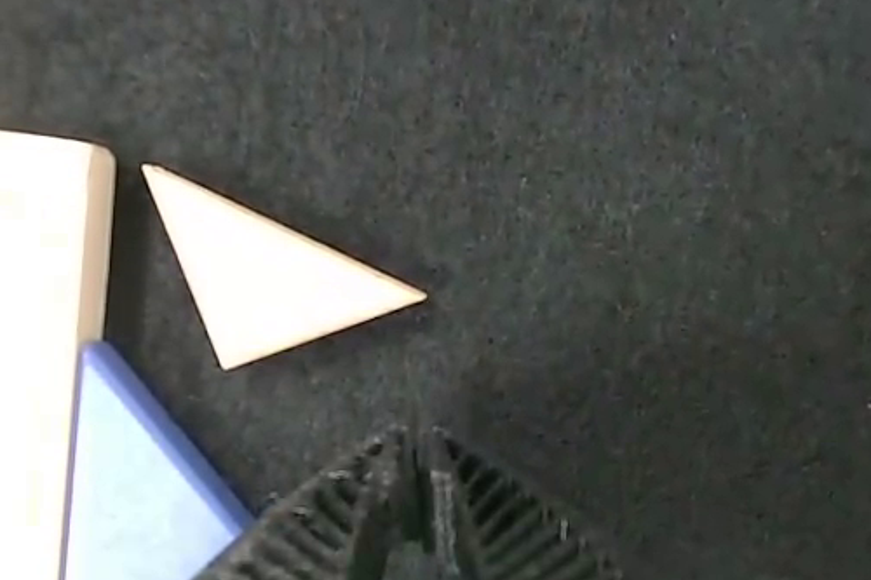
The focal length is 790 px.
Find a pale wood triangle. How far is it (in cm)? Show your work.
Location: (270, 272)
Endpoints: (219, 367), (286, 227)
Size in pixels = √((286 - 219)² + (367 - 227)²) = 155 px
Actual size ≈ 2.6 cm
Distance = focal length × actual size / size in pixels = 790 × 2.6 / 155 = 13.3 cm
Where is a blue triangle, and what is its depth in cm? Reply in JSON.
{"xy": [136, 500], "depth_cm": 13.2}
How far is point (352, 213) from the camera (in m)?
0.135
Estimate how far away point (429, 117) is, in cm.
13.4
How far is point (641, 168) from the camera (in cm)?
13.4
